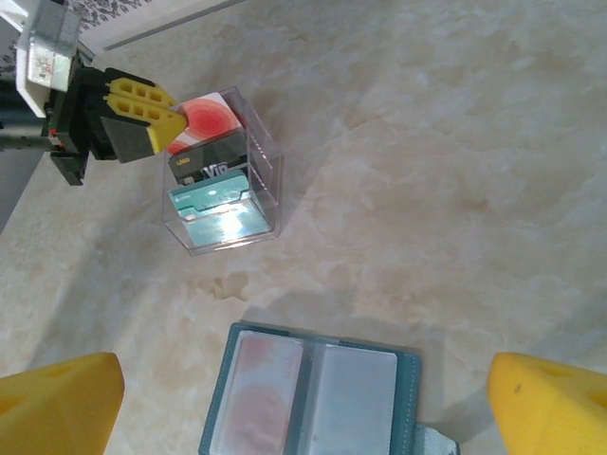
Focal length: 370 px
Distance from the claw tips to the card holder at <313, 399> is estimated at 18.5 cm.
